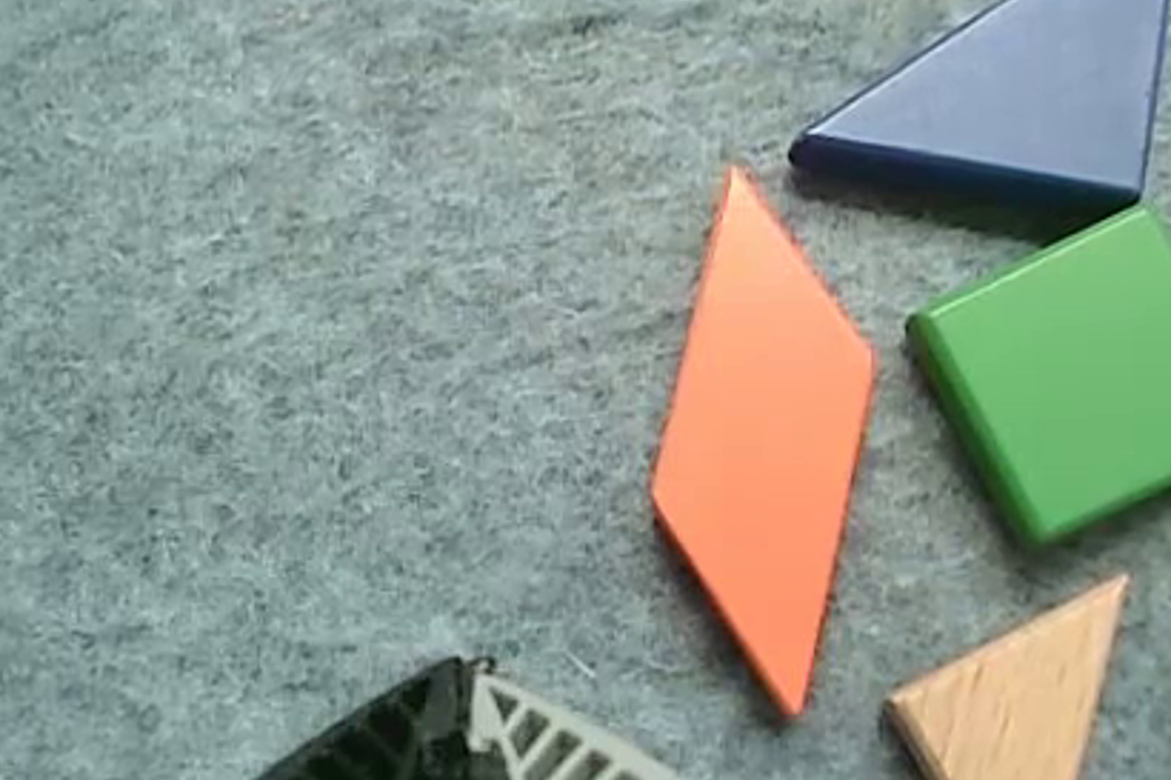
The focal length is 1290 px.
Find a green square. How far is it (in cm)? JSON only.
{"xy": [1089, 378], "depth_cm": 16.9}
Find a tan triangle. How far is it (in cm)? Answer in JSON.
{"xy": [992, 724], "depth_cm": 16.4}
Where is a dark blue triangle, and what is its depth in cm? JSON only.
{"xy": [1026, 107], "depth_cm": 17.6}
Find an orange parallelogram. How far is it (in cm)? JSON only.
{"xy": [772, 395], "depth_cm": 17.1}
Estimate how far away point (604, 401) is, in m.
0.183
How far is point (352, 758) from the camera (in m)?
0.117
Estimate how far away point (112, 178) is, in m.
0.194
